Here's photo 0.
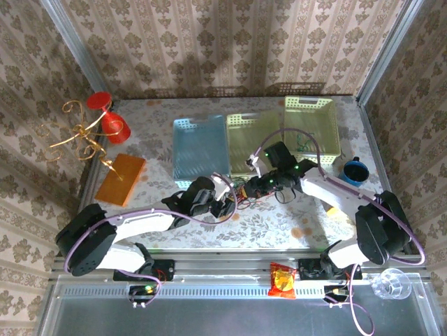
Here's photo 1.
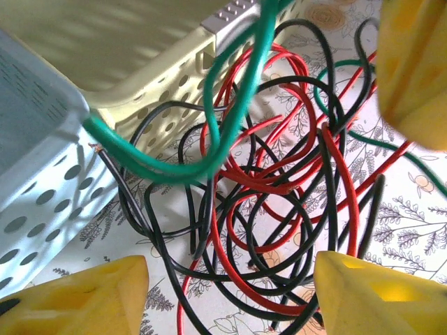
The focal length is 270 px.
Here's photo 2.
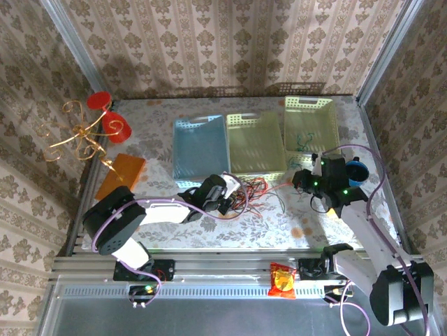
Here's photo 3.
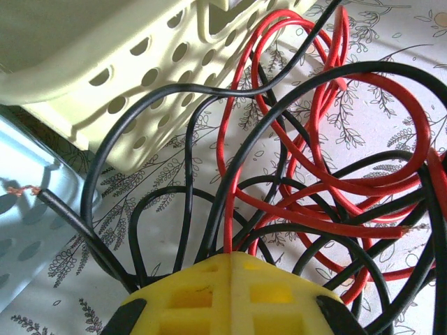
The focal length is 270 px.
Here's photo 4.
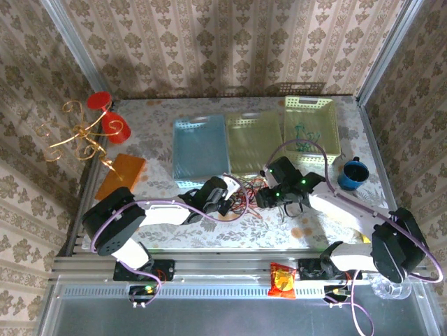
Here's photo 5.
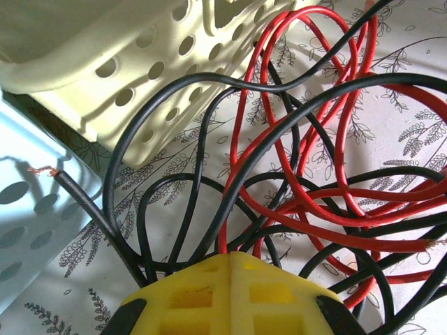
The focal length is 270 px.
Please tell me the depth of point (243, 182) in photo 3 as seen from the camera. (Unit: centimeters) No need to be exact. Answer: Approx. 13 centimeters
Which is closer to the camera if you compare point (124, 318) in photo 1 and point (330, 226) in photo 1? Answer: Point (124, 318) in photo 1
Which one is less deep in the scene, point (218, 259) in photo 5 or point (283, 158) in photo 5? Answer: Point (218, 259) in photo 5
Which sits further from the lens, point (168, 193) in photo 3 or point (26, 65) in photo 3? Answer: Point (26, 65) in photo 3
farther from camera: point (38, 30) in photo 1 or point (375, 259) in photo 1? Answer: Point (38, 30) in photo 1
